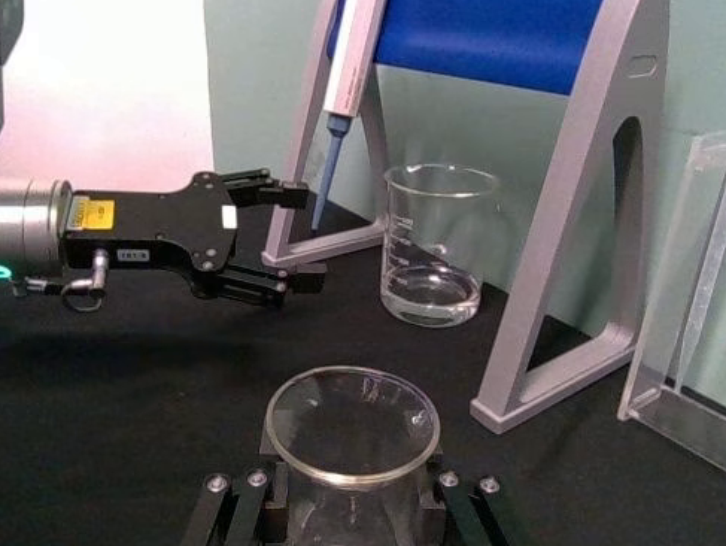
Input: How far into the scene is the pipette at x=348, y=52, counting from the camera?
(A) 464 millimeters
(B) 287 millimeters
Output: A
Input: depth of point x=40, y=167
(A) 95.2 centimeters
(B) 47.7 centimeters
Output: A
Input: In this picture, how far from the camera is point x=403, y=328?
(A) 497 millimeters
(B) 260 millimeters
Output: A
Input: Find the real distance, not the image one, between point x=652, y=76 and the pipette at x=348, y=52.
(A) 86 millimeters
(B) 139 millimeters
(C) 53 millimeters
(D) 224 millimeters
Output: D
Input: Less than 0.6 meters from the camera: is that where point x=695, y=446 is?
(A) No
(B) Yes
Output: B
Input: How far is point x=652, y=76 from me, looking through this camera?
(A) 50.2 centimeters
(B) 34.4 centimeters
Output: B
